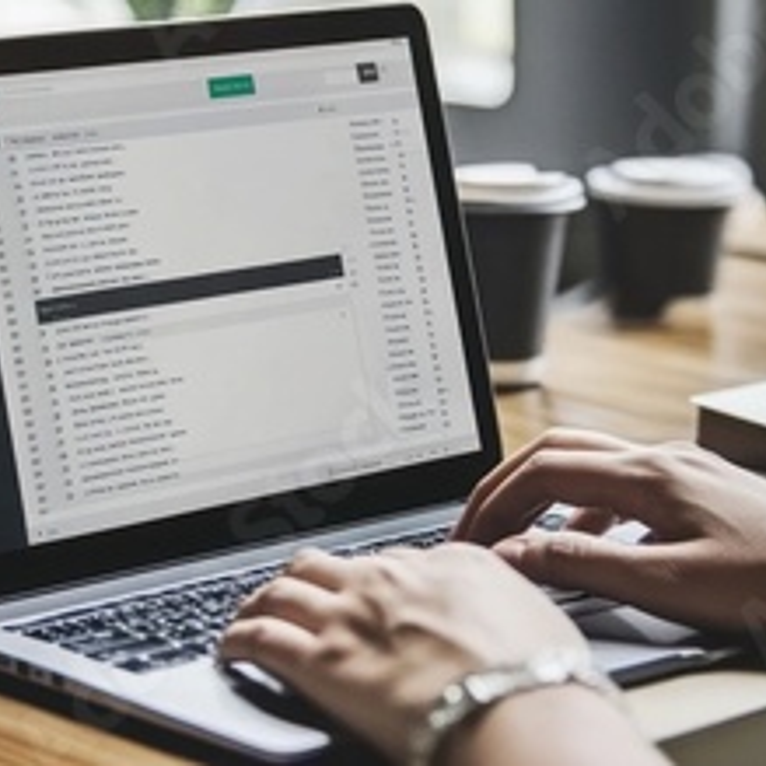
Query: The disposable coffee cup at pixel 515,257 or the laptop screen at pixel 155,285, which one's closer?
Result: The laptop screen.
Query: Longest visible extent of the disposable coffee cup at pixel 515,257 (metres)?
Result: 0.110 m.
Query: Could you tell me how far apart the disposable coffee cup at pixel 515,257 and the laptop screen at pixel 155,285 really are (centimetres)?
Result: 39.6 cm.
